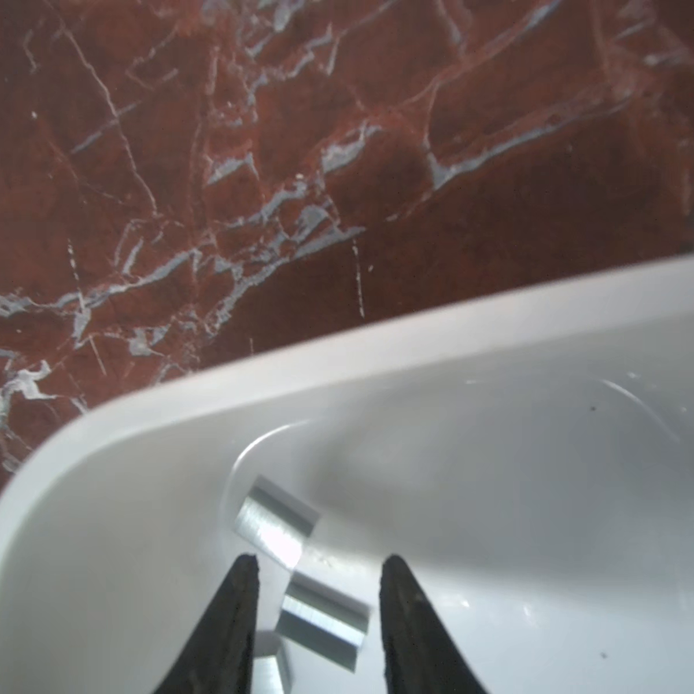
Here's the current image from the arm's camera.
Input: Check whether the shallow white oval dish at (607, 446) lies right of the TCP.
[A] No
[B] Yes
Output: [B] Yes
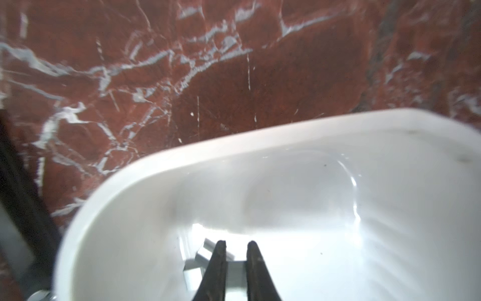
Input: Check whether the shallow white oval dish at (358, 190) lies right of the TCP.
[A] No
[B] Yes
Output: [B] Yes
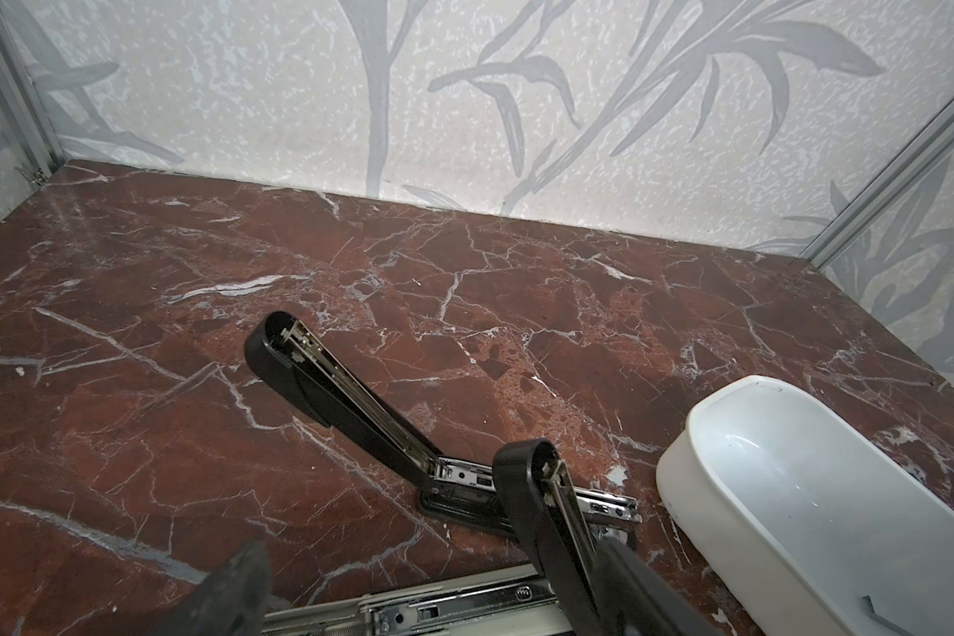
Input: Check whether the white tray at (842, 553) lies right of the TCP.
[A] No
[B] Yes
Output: [B] Yes
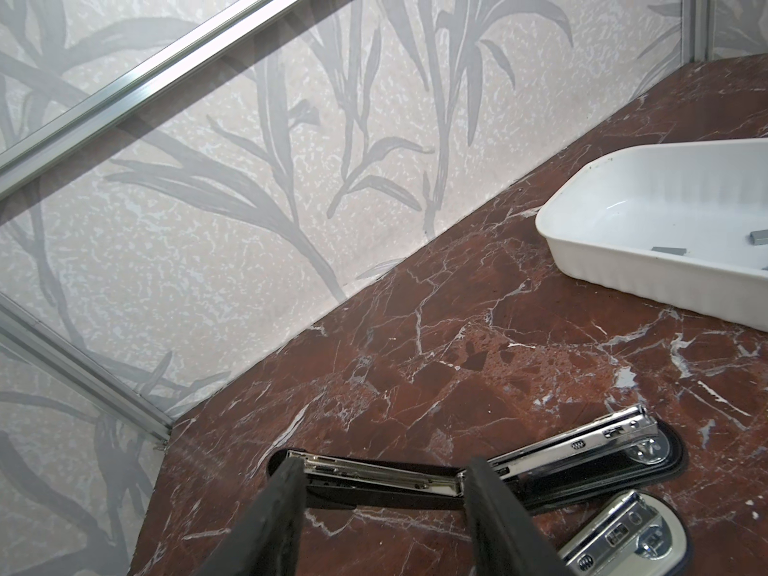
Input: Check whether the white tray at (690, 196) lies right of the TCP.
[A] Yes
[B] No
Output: [A] Yes
